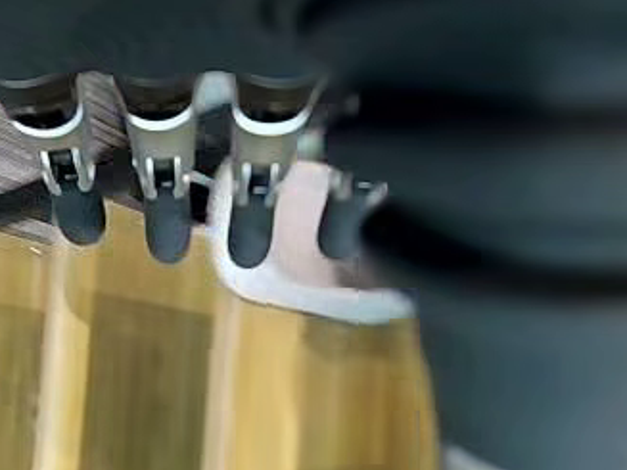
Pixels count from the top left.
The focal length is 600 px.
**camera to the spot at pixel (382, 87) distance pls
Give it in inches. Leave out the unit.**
2.5

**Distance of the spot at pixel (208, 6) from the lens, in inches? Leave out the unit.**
2.7

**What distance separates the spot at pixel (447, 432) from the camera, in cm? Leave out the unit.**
7.1

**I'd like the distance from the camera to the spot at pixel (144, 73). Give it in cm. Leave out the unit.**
8.2

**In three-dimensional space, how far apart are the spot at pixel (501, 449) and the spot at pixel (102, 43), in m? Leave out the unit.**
0.067

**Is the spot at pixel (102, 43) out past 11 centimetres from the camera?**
Nope.

